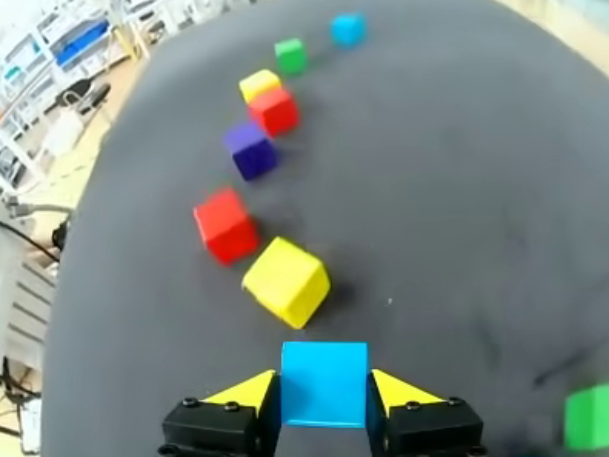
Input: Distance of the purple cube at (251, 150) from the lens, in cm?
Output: 22.0 centimetres
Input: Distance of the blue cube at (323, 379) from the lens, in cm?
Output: 10.4 centimetres
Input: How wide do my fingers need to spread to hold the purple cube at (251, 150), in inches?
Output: 1.2 inches
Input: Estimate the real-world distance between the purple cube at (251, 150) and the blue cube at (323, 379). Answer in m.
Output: 0.175 metres
